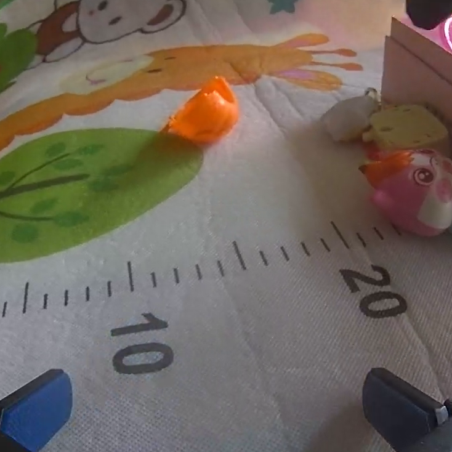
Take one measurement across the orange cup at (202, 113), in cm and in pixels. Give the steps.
True span ≈ 3.2 cm
Opposite edges: (188, 98), (223, 136)
Span in pixels = √((223 − 188)² + (136 − 98)²) = 52 px
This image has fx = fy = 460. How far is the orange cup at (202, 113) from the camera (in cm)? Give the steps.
Depth = focal length × true span ÷ span in pixels = 460 × 3.2 ÷ 52 = 28.3 cm
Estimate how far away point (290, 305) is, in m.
0.19
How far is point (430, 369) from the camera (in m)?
0.16
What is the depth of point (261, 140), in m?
0.29
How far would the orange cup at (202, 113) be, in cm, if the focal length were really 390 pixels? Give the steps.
Depth = focal length × true span ÷ span in pixels = 390 × 3.2 ÷ 52 = 24.0 cm
